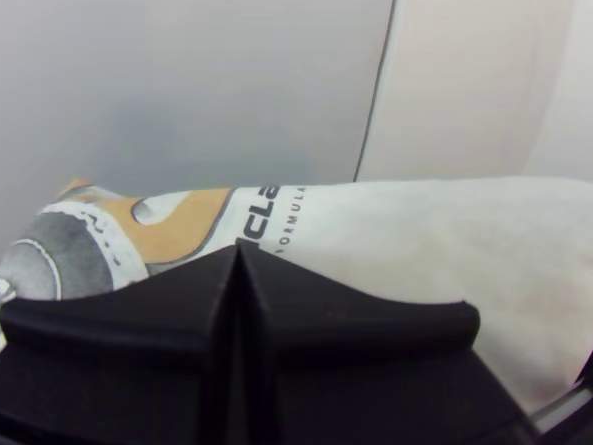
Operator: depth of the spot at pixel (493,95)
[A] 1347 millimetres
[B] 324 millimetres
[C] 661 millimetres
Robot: [C]
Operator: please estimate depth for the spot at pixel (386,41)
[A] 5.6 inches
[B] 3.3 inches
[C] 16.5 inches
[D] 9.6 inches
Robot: [C]
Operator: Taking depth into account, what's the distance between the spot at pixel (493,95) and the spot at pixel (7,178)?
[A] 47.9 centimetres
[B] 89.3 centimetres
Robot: [B]
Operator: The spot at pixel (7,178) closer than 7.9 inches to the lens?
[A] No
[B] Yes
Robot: [A]
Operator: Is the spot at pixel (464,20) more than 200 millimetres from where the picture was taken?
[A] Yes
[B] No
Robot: [A]
